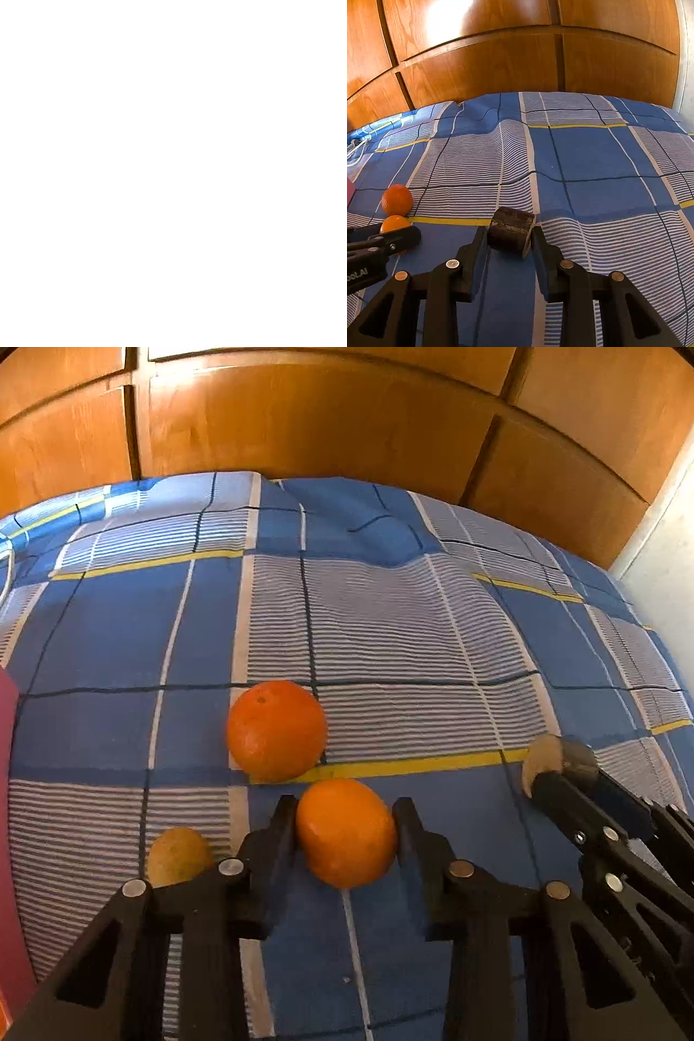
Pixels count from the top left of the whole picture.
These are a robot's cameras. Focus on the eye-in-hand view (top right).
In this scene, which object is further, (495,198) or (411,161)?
(411,161)

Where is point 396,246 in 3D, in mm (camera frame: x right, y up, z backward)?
(-97, -56, -102)

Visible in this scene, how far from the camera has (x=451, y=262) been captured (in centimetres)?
7.2

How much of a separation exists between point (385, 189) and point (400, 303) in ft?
0.733

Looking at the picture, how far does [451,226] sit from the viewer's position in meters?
0.149

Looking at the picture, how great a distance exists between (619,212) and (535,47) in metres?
0.353

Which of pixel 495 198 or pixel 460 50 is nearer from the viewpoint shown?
pixel 495 198

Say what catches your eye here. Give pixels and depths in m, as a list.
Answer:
- dark brown cut chunk (511, 231): 0.108 m

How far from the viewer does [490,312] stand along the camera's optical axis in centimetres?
9.0

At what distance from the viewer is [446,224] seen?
0.152m

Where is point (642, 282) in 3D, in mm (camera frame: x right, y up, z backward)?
(97, -81, -89)

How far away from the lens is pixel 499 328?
0.262 ft

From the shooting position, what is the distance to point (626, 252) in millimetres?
111

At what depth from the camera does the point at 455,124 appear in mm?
281

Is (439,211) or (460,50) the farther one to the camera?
(460,50)

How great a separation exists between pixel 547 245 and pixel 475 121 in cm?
25.1

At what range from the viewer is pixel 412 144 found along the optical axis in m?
0.271

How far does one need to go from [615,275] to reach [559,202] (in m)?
0.092
